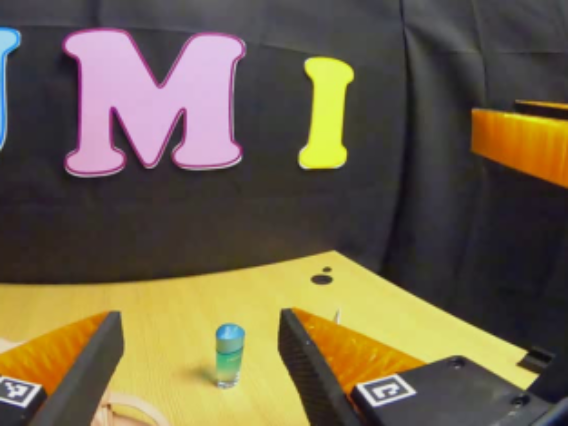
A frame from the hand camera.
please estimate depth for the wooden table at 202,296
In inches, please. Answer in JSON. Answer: {"answer_in": 28.4}
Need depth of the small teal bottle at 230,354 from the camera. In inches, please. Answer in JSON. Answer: {"answer_in": 16.1}
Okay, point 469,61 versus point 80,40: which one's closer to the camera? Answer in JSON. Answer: {"answer": "point 80,40"}
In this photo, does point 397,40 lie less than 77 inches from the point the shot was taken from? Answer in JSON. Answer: {"answer": true}
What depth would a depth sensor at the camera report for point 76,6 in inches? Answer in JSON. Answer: {"answer_in": 16.3}
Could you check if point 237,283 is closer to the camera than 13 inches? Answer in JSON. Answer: {"answer": false}
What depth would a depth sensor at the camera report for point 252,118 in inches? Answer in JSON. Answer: {"answer_in": 27.5}
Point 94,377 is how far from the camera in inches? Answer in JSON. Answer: {"answer_in": 3.6}
